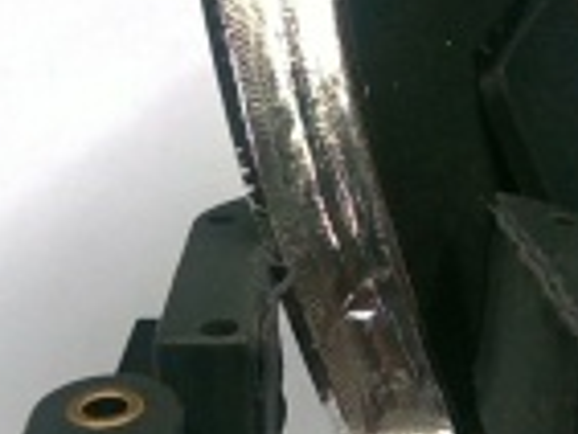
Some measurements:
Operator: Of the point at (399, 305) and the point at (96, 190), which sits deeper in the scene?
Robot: the point at (96, 190)
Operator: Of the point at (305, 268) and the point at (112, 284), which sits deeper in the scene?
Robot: the point at (112, 284)
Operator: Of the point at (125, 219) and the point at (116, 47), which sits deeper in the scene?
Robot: the point at (116, 47)
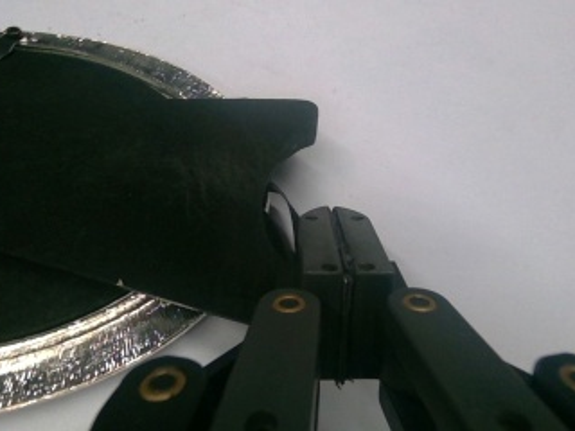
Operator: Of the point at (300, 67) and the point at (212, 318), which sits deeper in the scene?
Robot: the point at (300, 67)
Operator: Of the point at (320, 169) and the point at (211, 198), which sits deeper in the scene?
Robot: the point at (320, 169)
